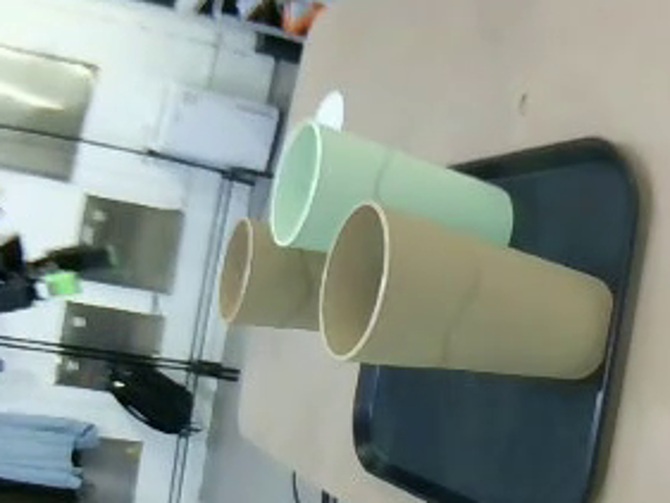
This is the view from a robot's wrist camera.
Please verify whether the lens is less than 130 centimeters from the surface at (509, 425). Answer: yes
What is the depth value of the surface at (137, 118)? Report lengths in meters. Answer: approx. 4.215 meters
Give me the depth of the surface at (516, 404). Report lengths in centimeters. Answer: approx. 56.6 centimeters
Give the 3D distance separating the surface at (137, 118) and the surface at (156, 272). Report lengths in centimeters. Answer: approx. 77.5 centimeters
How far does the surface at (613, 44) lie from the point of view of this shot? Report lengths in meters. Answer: approx. 0.551 meters
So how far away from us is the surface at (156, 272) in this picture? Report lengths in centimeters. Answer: approx. 427.5 centimeters
